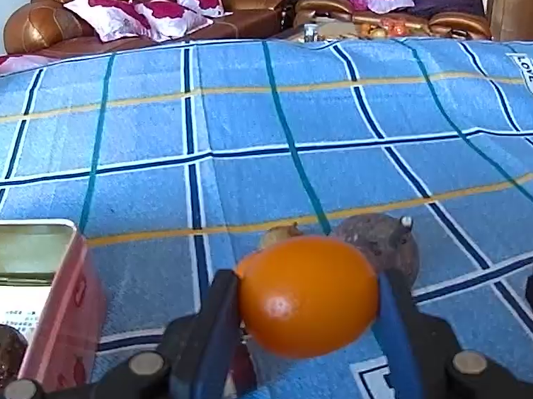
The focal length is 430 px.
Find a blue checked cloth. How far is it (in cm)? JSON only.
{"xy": [173, 152], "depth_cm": 32.0}
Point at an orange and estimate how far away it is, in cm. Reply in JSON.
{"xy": [306, 293], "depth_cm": 10.6}
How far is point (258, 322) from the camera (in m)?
0.107
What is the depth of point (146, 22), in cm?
222.1
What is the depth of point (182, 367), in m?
0.077
